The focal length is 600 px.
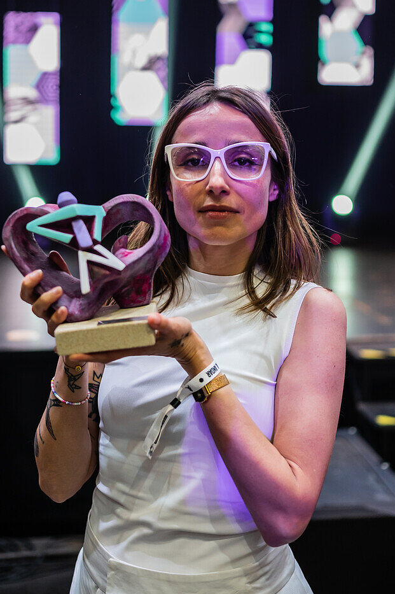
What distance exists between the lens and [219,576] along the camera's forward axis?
0.96 m

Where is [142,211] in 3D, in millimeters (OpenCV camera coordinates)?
(-94, -147, 1030)

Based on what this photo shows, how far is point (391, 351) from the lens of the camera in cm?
260

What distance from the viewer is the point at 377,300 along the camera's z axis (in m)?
3.71

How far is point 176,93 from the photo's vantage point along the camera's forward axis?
5.13 m

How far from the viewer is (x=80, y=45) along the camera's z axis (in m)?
5.15

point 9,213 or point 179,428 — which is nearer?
point 179,428

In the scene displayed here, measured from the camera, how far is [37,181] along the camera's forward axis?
17.5ft

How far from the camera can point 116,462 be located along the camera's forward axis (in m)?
1.03

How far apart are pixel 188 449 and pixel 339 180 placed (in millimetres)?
4959

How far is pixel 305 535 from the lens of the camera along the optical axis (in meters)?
1.73

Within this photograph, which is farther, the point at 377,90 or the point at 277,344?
the point at 377,90

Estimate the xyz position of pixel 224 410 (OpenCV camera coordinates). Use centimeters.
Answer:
(4, 17, 89)

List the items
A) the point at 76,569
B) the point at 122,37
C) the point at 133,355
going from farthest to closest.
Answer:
the point at 122,37
the point at 76,569
the point at 133,355

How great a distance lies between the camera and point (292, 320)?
1.05 meters

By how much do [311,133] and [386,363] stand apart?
351cm

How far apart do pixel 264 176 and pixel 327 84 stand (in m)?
4.86

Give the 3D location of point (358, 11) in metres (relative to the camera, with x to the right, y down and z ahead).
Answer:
(1.42, -2.52, 5.30)

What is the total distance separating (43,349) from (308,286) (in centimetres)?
153

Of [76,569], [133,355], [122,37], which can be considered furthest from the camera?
[122,37]

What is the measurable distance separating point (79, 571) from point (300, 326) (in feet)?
1.98

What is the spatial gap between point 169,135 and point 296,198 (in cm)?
31
